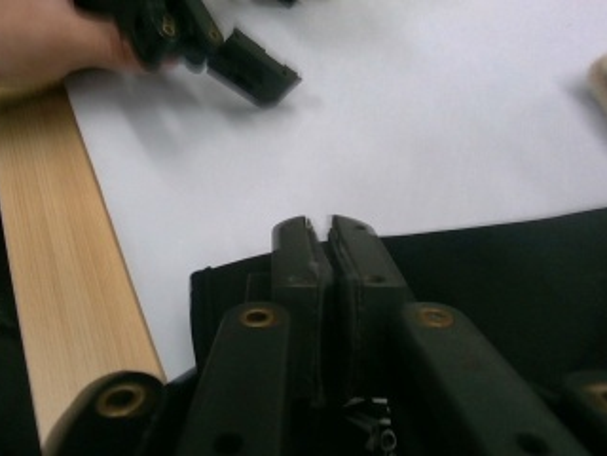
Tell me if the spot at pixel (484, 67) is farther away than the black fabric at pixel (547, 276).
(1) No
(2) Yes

(2)

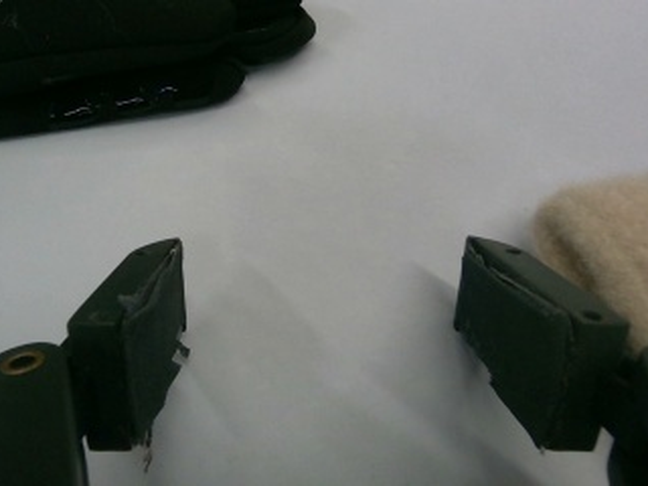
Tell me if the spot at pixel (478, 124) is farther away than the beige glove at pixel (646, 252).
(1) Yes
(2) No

(1)

